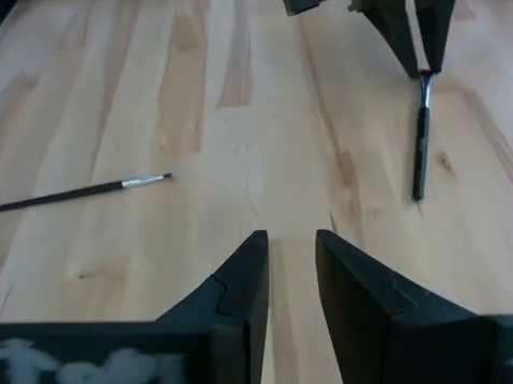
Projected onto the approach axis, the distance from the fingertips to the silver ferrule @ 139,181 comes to 15.0 centimetres.
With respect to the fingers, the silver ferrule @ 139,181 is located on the left.
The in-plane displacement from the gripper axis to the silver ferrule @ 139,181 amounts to 10.4 centimetres left and 3.1 centimetres down.
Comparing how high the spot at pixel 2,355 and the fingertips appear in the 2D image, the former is lower.
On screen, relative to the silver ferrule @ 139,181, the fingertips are lower.
